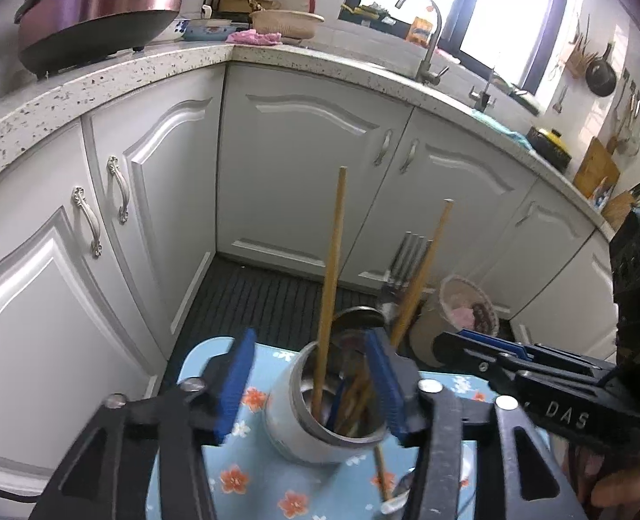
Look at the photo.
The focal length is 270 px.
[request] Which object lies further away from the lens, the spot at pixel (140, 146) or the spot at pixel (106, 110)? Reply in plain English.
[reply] The spot at pixel (140, 146), I'd say.
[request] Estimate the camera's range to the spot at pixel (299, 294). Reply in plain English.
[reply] Close to 0.996 m.
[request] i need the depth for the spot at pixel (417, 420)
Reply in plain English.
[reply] Depth: 0.066 m.
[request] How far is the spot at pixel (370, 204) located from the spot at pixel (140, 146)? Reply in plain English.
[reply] They're about 0.607 m apart.
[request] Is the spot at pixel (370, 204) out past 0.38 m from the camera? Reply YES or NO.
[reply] YES
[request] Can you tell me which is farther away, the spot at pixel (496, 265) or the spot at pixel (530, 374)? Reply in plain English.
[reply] Farther: the spot at pixel (496, 265)
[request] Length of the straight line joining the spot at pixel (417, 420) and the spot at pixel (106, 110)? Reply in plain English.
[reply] roughly 0.383 m
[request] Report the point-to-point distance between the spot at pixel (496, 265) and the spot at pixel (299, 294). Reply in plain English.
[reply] The distance is about 0.760 m.
